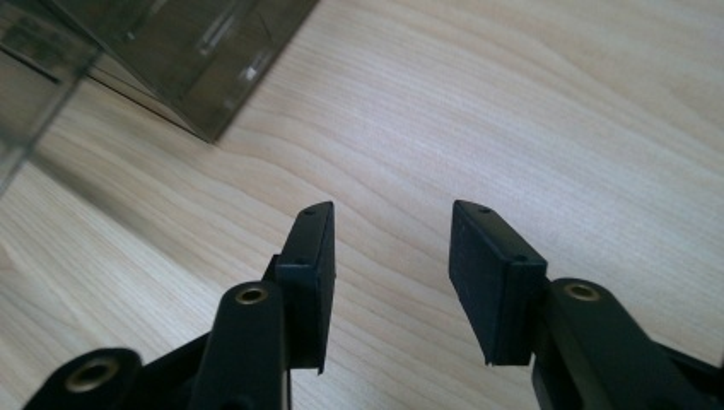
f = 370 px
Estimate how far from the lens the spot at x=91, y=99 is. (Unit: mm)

around 212 mm

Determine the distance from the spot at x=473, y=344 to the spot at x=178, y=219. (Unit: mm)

around 148 mm

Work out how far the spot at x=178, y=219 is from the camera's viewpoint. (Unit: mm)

around 183 mm

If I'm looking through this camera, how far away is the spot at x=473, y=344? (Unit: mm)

around 150 mm

